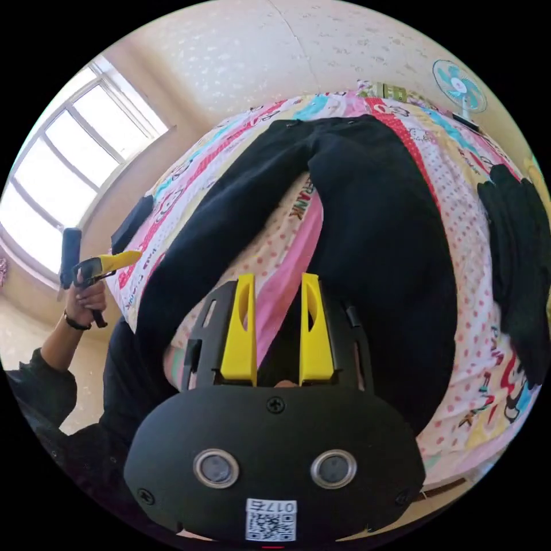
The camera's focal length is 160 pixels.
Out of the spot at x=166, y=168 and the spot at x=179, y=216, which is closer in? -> the spot at x=179, y=216
